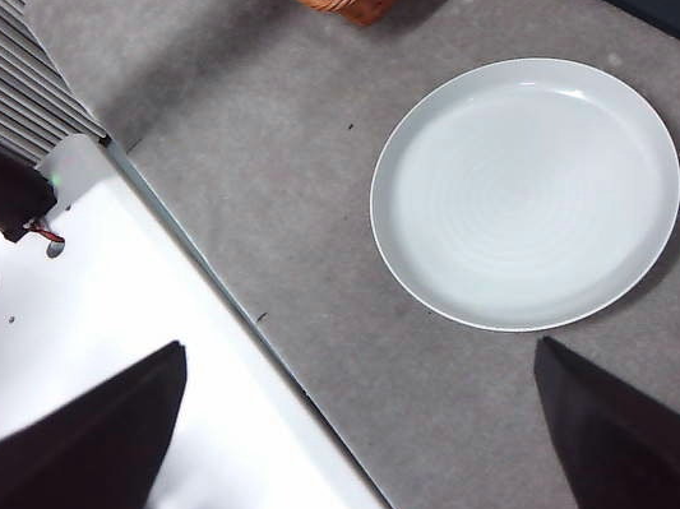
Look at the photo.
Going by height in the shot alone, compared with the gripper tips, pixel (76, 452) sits lower.
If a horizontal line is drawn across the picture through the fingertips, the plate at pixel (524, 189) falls above it.
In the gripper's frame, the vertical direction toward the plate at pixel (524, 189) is down.
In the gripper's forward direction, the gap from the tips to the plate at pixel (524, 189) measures 24.6 cm.
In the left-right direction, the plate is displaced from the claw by 10.4 cm to the right.
